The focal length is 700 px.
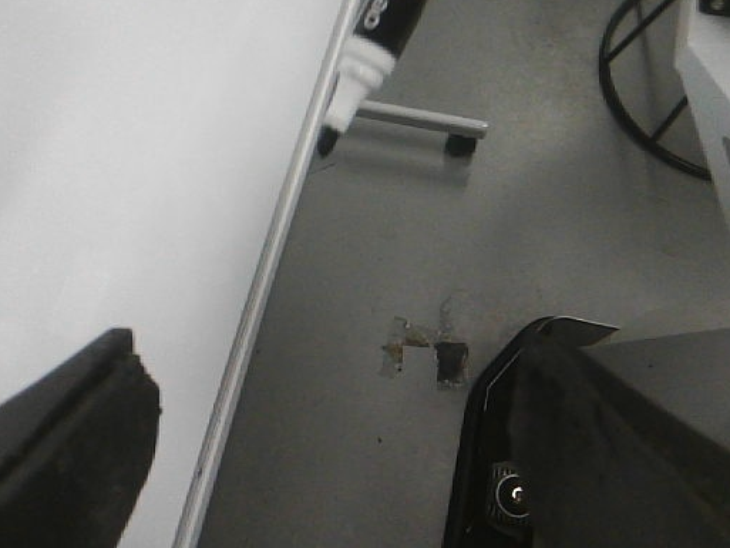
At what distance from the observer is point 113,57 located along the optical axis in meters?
0.37

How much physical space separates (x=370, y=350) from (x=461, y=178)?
0.35 meters

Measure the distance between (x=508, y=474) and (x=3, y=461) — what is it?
0.90 m

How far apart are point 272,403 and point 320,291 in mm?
199

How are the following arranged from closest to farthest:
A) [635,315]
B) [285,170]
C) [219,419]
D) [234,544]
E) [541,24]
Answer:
[219,419] < [285,170] < [234,544] < [635,315] < [541,24]

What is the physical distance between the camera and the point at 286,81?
49.3 cm

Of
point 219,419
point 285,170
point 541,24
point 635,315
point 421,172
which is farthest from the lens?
point 541,24

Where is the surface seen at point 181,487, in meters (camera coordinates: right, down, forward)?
(-0.108, 0.125, 0.418)

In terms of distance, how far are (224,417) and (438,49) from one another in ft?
3.56

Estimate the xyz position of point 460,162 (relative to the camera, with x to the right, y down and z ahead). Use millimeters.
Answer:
(173, -201, 1261)

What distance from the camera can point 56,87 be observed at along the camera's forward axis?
13.69 inches

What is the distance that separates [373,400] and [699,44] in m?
0.78

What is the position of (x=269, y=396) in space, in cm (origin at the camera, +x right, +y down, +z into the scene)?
(-15.1, 19.3, 111.8)

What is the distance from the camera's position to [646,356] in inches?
28.48

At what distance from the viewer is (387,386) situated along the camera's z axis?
1.12m

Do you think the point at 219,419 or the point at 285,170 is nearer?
the point at 219,419

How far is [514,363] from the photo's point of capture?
1.03 meters

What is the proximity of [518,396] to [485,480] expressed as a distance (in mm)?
887

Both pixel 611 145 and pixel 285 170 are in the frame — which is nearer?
pixel 285 170

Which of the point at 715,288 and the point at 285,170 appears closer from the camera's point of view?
the point at 285,170

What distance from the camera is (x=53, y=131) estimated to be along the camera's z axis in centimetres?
34.7

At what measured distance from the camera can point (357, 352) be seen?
3.742ft

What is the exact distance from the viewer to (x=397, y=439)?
1.09 metres
